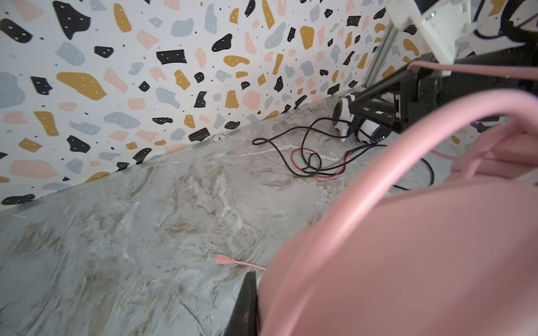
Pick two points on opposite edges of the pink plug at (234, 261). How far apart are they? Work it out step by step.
Physical span ~ 8.1 cm
Opposite edges: (215, 258), (257, 265)
Span in the image = sqrt((257 - 215)**2 + (265 - 258)**2) = 43 px
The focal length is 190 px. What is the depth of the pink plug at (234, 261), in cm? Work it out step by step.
Depth = focal length * physical span / span in the image = 190 * 8.1 / 43 = 35.8 cm
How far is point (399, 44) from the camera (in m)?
0.63
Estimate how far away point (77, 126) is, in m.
0.37
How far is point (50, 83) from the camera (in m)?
0.31
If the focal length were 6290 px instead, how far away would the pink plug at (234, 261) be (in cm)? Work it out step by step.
Depth = focal length * physical span / span in the image = 6290 * 8.1 / 43 = 1184.9 cm
